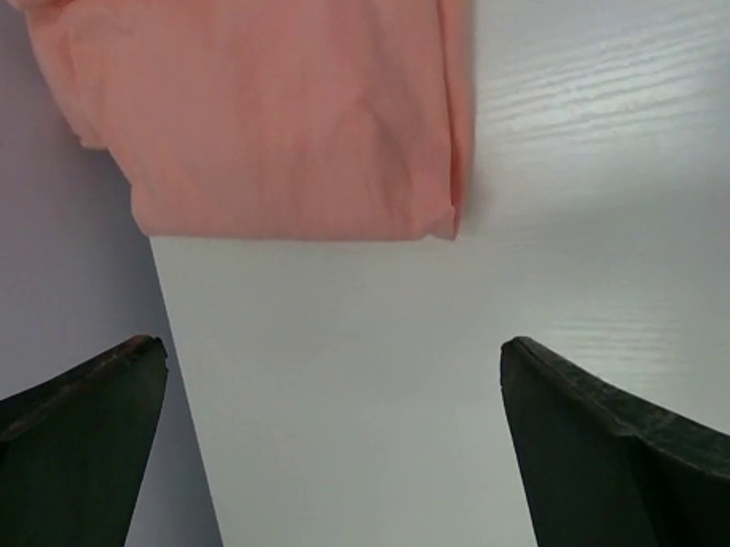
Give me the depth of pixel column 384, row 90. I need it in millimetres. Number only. 265
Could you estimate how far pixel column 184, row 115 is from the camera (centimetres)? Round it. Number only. 32
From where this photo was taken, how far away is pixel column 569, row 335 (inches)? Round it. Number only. 11
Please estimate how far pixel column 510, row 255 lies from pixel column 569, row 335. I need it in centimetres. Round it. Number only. 4
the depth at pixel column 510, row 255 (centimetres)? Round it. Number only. 29
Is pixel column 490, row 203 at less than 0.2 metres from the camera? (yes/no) no
